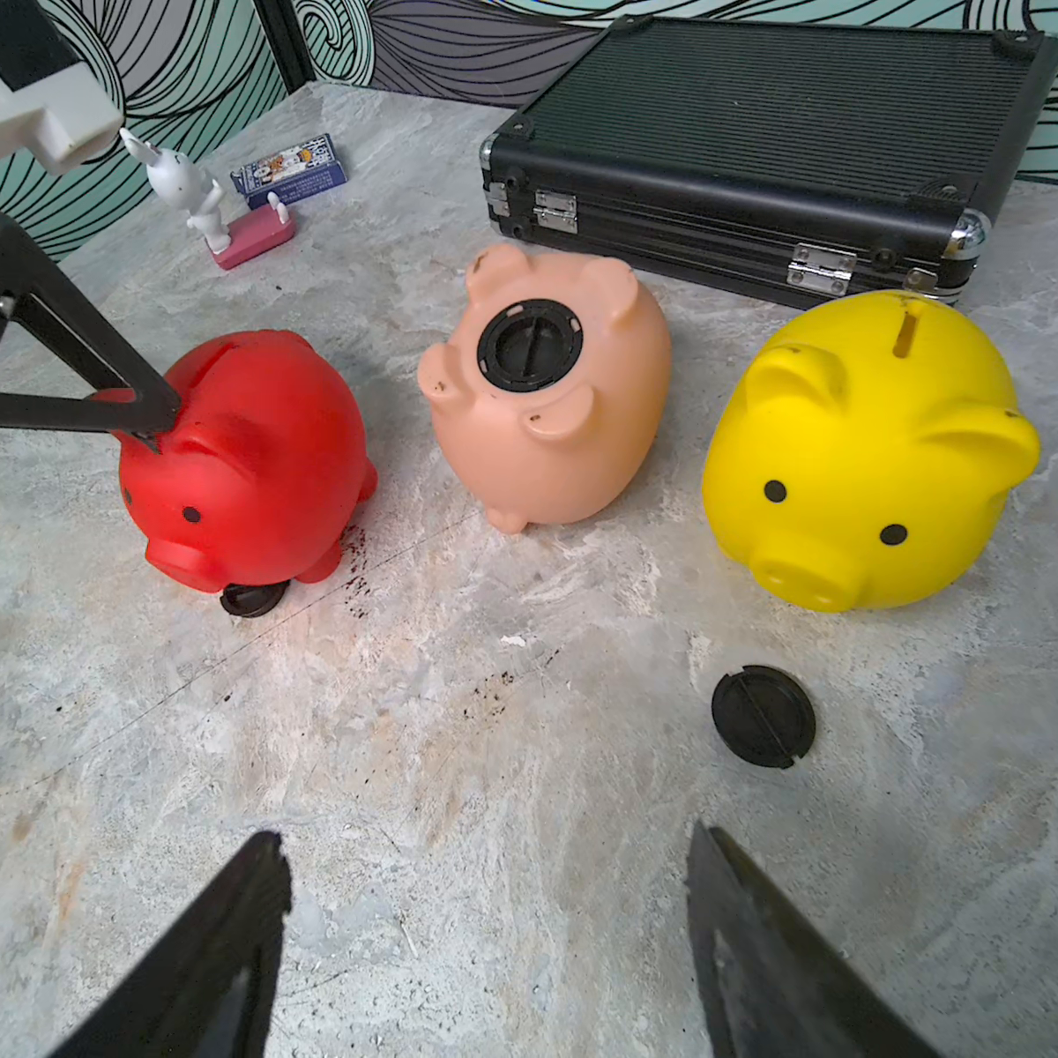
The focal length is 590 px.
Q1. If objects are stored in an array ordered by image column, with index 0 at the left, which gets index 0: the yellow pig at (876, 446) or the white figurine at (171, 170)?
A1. The white figurine.

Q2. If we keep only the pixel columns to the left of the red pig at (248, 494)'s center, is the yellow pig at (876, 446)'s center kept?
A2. No.

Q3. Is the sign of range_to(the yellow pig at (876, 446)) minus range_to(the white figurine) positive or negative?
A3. Negative.

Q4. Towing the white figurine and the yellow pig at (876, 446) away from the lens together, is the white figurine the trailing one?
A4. No.

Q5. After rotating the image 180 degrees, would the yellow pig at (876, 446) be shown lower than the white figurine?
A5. No.

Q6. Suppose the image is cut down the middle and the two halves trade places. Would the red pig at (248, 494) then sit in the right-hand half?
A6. Yes.

